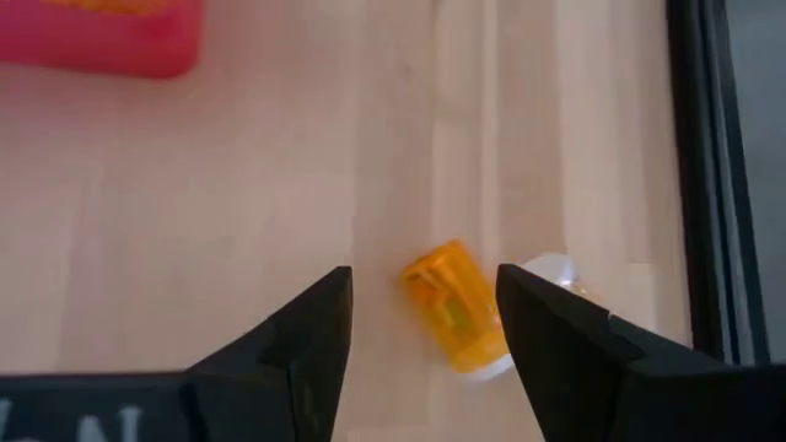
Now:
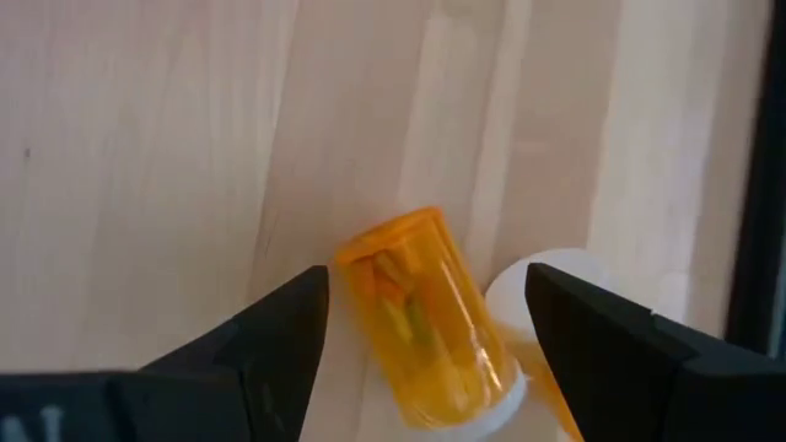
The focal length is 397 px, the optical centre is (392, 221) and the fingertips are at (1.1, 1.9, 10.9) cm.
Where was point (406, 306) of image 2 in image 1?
[447, 304]
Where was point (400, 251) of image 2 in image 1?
[438, 268]
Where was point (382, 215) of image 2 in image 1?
[424, 248]
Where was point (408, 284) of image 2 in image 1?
[445, 289]
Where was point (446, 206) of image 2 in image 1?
[464, 237]
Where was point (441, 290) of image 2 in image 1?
[467, 291]
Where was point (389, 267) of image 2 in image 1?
[433, 280]
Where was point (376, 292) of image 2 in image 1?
[428, 297]
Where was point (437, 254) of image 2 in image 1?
[462, 268]
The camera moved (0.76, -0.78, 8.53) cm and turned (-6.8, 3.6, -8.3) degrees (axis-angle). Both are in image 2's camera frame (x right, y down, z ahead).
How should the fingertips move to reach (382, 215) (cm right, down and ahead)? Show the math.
In image 1: (424, 248)
Lens distortion: small, but the parallax is too slight for a reliable depth
Estimated depth ≈ 14.4 cm
Right of the camera = (x - centre x) * depth / focal length = (382 - 392) * 14.4 / 397 = -0.4 cm
Down from the camera = (y - centre y) * depth / focal length = (215 - 221) * 14.4 / 397 = -0.2 cm
Offset = (right, down, depth) - fingertips = (-0.4, -0.2, 14.4) - (1.1, 1.9, 10.9) = (-1.5, -2.1, 3.5) cm
Between the fingers? no
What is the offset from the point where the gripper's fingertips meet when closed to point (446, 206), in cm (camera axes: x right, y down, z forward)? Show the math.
In image 1: (464, 237)
Lens distortion: small
Without the rotation = (464, 237) rotated by (6.8, -3.6, 8.3) degrees = (439, 198)
Shift in y = 198 - 206 = -8 px, too small to triangulate
Estimated depth ≈ 15.2 cm
Right of the camera = (x - centre x) * depth / focal length = (446 - 392) * 15.2 / 397 = 2.1 cm
Down from the camera = (y - centre y) * depth / focal length = (206 - 221) * 15.2 / 397 = -0.6 cm
Offset = (right, down, depth) - fingertips = (2.1, -0.6, 15.2) - (1.1, 1.9, 10.9) = (1.0, -2.5, 4.3) cm
Between the fingers? no
